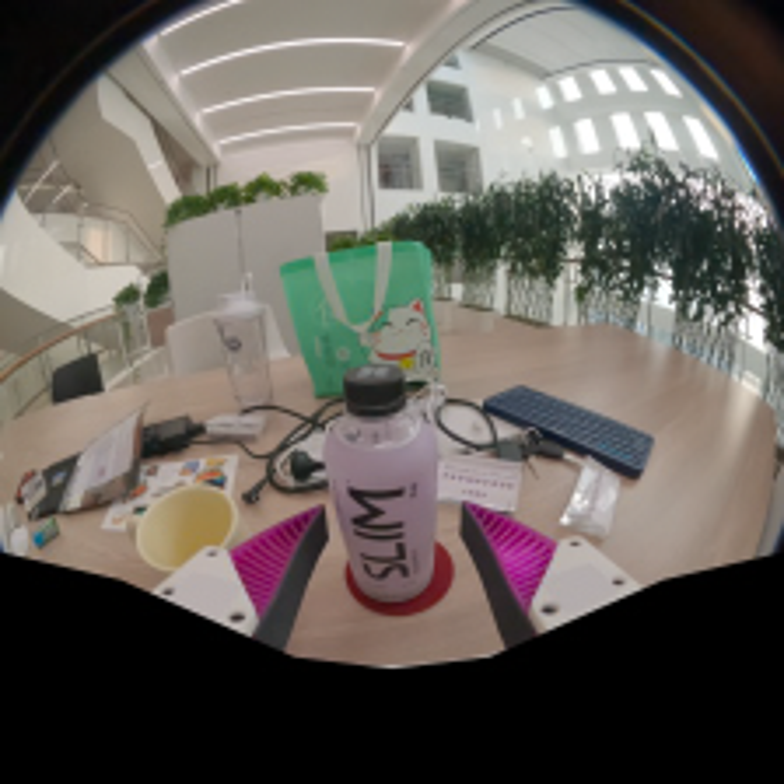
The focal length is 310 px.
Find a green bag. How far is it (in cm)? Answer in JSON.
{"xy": [362, 299], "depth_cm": 48.5}
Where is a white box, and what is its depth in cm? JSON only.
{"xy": [236, 425], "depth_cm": 43.5}
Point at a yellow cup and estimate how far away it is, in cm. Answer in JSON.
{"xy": [183, 526], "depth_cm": 18.7}
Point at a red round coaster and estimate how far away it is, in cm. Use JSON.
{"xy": [351, 589], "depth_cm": 20.3}
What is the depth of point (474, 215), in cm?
275.3
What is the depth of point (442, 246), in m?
3.318
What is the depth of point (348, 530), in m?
0.160
